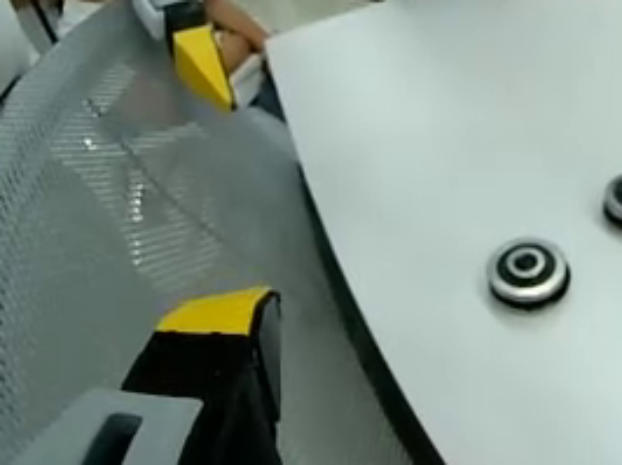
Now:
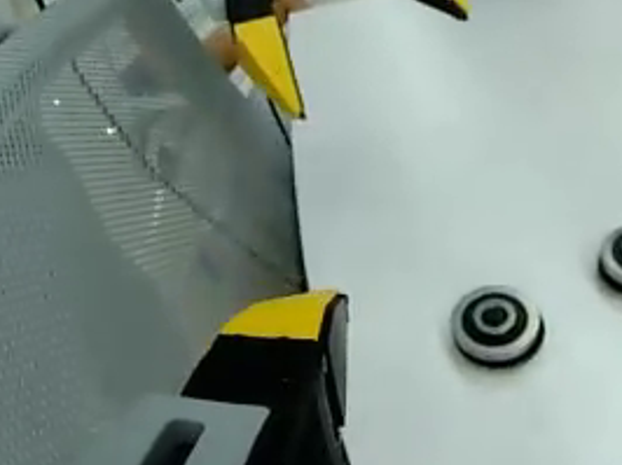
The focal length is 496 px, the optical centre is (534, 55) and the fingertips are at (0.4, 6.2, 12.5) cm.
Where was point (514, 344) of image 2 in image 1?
[546, 286]
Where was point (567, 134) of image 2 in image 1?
[550, 108]
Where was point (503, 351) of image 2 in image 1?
[538, 292]
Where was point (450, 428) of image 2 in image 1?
[497, 372]
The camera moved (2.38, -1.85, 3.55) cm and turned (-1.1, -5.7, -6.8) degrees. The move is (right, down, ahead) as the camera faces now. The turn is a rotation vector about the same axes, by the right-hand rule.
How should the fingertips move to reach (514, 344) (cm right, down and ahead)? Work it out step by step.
Same point in image 1: (546, 286)
Lens distortion: too large to triangulate
Depth ≈ 19.5 cm
Right of the camera ≈ -0.9 cm
Down from the camera ≈ 12.9 cm
From the fingertips = (right, down, depth) − fingertips = (-0.9, 12.9, 19.5) − (0.4, 6.2, 12.5) = (-1.3, 6.7, 7.0) cm
If I closed now, would that point be between the fingertips? no
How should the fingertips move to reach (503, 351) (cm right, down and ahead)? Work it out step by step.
Same point in image 1: (538, 292)
Lens distortion: too large to triangulate
Depth ≈ 19.2 cm
Right of the camera ≈ -1.4 cm
Down from the camera ≈ 13.1 cm
From the fingertips = (right, down, depth) − fingertips = (-1.4, 13.1, 19.2) − (0.4, 6.2, 12.5) = (-1.8, 6.9, 6.7) cm
If I closed now, would that point be between the fingertips? no
